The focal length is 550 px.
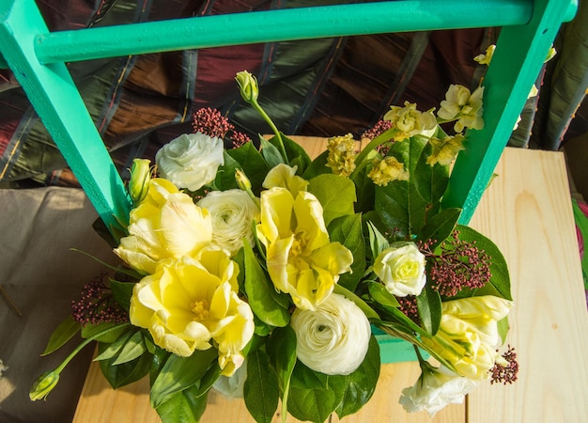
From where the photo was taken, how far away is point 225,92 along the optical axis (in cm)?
135

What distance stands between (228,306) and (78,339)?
0.62 m

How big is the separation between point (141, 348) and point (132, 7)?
822 mm

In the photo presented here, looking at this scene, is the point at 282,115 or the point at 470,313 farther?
the point at 282,115

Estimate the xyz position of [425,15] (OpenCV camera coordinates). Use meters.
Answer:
(0.10, -0.15, 0.41)

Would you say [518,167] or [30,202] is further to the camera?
[30,202]

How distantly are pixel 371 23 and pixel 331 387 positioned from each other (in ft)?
1.21

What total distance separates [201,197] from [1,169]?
980 millimetres

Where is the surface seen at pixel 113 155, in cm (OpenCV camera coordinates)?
(-49, -15, 147)

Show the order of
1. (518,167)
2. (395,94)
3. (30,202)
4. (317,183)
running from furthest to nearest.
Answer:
(395,94), (30,202), (518,167), (317,183)

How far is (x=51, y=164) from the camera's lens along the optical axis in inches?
55.4

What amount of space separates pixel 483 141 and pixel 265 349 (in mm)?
312

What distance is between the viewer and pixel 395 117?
0.52 metres

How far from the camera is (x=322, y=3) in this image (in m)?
1.17

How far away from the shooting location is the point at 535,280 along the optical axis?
0.88 metres

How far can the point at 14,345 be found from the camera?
101cm

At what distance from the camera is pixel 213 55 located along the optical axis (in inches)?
49.9

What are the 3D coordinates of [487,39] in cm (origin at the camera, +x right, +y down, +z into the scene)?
(42, -38, 119)

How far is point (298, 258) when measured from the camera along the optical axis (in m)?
0.55

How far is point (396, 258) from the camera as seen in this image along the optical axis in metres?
0.50

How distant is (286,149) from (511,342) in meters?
0.46

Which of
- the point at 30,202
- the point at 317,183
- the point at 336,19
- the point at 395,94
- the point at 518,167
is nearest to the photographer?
the point at 336,19

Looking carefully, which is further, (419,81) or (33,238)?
(419,81)
